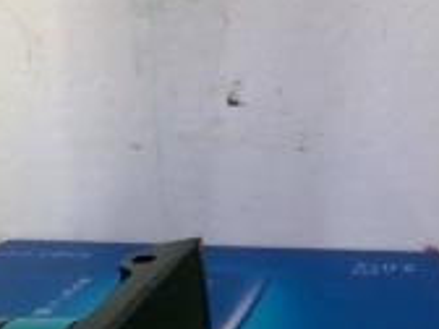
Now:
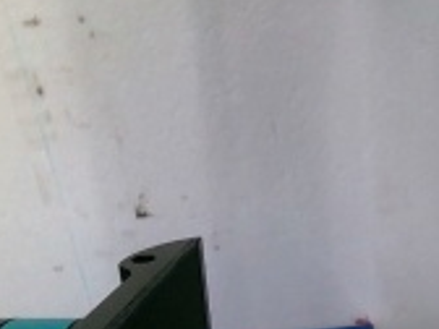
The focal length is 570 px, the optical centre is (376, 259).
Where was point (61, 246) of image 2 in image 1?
[144, 123]
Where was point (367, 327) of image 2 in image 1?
[436, 255]
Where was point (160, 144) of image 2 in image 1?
[267, 31]
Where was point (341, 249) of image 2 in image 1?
[425, 170]
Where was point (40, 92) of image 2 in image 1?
out of view
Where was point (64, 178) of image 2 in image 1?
[161, 51]
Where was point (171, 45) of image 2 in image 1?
out of view
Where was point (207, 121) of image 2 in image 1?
[319, 15]
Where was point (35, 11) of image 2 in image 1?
out of view
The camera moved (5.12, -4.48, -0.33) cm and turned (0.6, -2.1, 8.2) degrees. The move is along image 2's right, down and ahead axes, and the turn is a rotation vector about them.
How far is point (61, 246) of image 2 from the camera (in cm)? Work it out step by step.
Match in image 1: (144, 123)
Lens distortion: small
Corrected for the turn = (144, 123) rotated by (-0.6, 2.1, -8.2) degrees = (152, 164)
Parallax in x = 152 − 61 = 91 px
Pixels from centre = 152 − 376 = -224 px
Depth = (focal length × move right − pixels from centre × move ahead) / parallax = (570 × 5.12 − (-224) × (-0.33)) / 91 = (2918.4 − 73.92) / 91 = 2844.48 / 91 = 31.3 cm
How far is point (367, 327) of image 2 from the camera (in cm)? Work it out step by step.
Match in image 1: (436, 255)
Lens distortion: small
Corrected for the turn = (436, 255) rotated by (-0.6, 2.1, -8.2) degrees = (456, 251)
Parallax in x = 456 − 367 = 89 px
Pixels from centre = 456 − 376 = 80 px
Depth = (focal length × move right − pixels from centre × move ahead) / parallax = (570 × 5.12 − 80 × (-0.33)) / 89 = (2918.4 − (-26.4)) / 89 = 2944.8 / 89 = 33.1 cm
